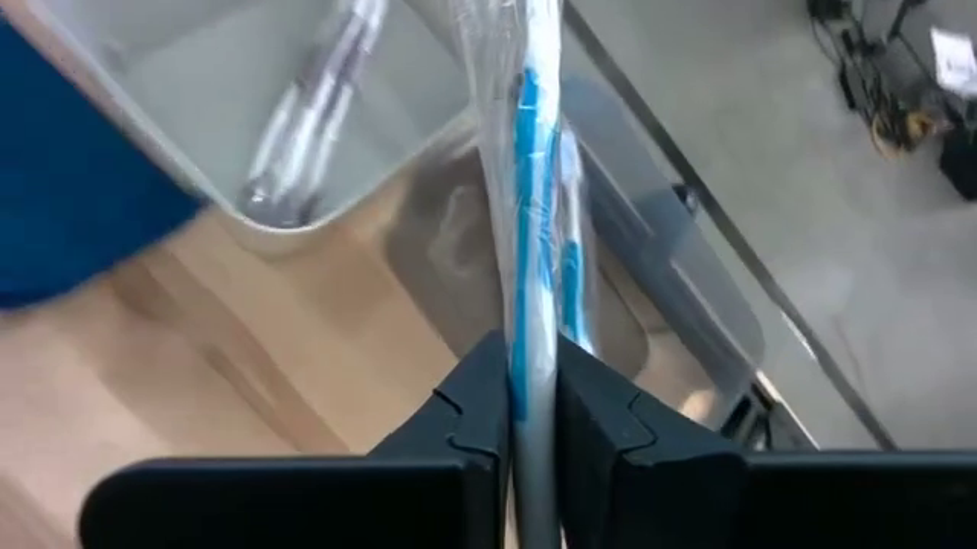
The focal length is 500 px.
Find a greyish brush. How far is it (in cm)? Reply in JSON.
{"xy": [307, 122], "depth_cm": 25.7}
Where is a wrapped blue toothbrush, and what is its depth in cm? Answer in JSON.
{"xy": [530, 200], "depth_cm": 8.3}
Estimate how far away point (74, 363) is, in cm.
21.6
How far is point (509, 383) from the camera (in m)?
0.081
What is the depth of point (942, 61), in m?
2.312
